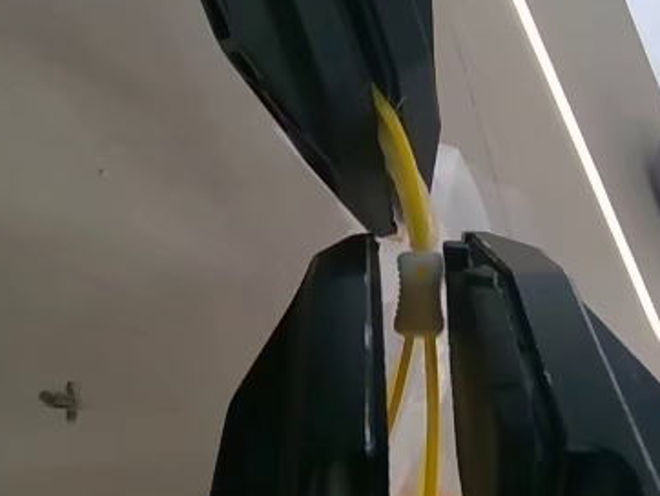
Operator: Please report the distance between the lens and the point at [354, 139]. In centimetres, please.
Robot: Maybe 11.1 centimetres.
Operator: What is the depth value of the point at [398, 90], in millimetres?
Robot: Its depth is about 110 millimetres.
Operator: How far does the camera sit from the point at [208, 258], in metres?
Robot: Maybe 0.185 metres.
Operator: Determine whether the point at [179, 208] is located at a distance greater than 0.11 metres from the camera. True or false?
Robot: true
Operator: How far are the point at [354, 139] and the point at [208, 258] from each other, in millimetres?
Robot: The distance is about 84 millimetres.
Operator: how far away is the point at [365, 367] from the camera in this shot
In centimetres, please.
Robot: Roughly 7.0 centimetres from the viewpoint.
